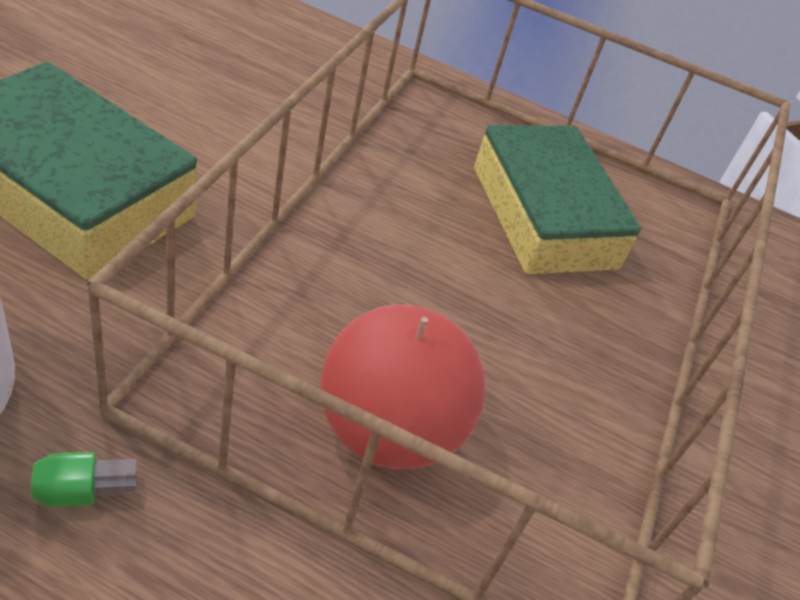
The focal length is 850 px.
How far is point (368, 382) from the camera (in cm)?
31.4
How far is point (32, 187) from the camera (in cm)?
37.1
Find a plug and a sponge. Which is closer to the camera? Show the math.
Plug: pixel (81, 479), depth: about 30.6 cm
Sponge: pixel (554, 199), depth: about 44.8 cm
Compare the depths: 30.6 < 44.8
Answer: plug
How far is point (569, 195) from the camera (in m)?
0.45
